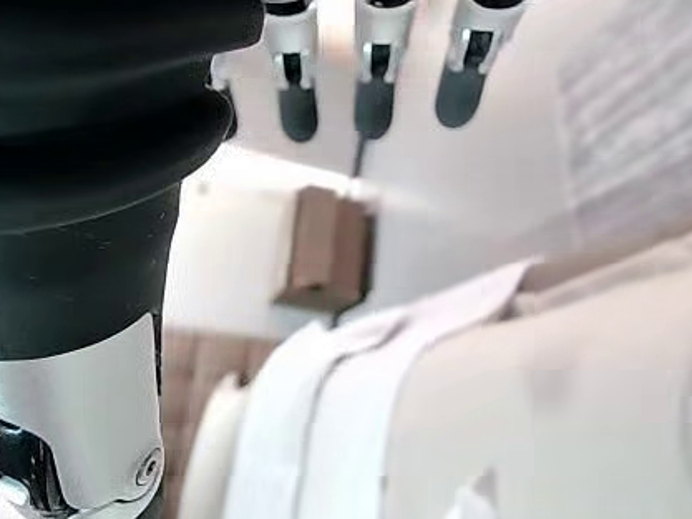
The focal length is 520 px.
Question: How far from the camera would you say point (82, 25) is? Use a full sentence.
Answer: The photo places point (82, 25) at a depth of 4.6 centimeters.

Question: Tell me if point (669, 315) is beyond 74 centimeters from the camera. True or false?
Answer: False.

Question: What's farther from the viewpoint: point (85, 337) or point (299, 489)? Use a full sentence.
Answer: Of point (85, 337) and point (299, 489), the more remote from the camera is point (299, 489).

